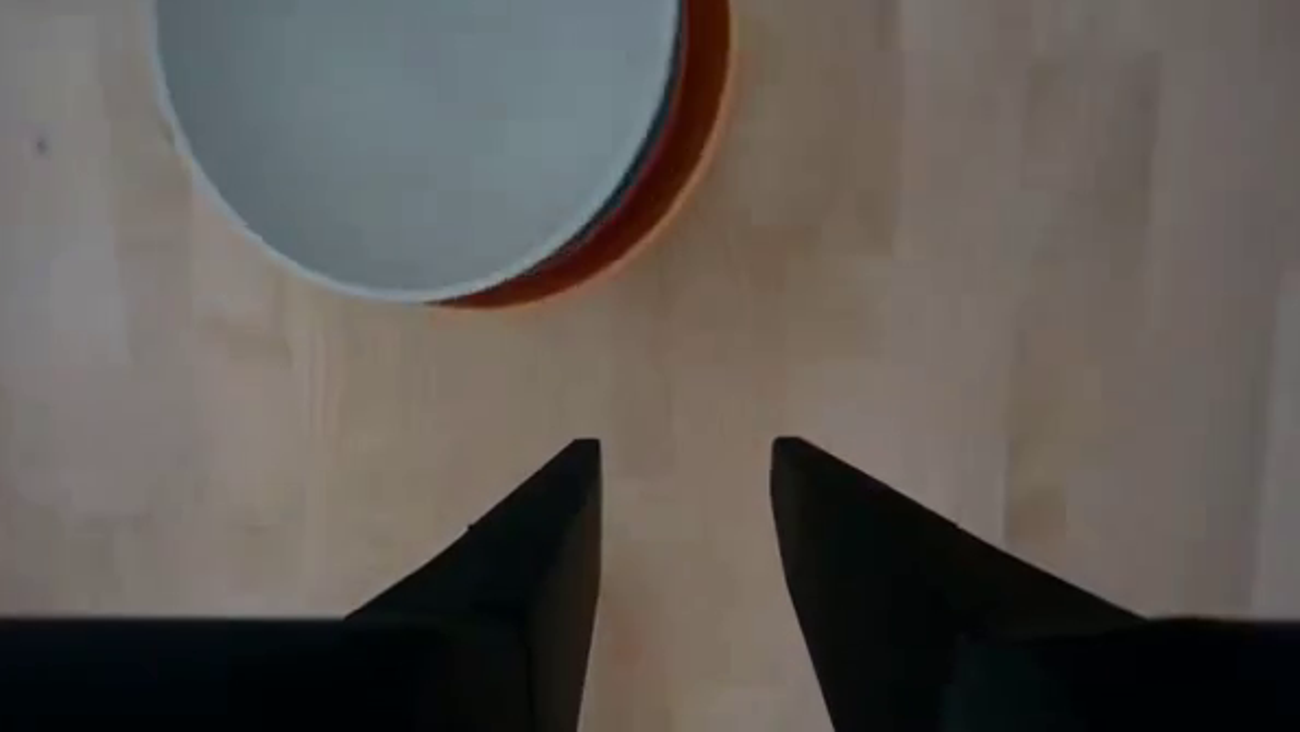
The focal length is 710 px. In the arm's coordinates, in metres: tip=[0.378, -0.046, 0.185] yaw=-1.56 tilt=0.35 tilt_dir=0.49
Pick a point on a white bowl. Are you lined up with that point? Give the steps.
White bowl: at (416, 86)
Where the gripper would land: (719, 372)
Error right in the picture: about -0.089 m
Error up in the picture: about 0.094 m
Picture right, in the arm's axes = (cos(yaw), sin(yaw)) = (cos(-1.56), sin(-1.56)) = (0.011, -1.000)
Picture up, in the arm's axes = (-sin(yaw), cos(yaw)) = (1.000, 0.011)
Move = error right * picture right + error up * picture up = -0.089 * (0.011, -1.000) + 0.094 * (1.000, 0.011) = (0.093, 0.090) m
New position = tip + move = (0.378, -0.046) + (0.093, 0.090) = (0.471, 0.044) m
Distance to move = sqrt(0.093^2 + 0.090^2) = 0.129 m
Lined up (within 0.02 m)? 0.129 >= 0.02, so no
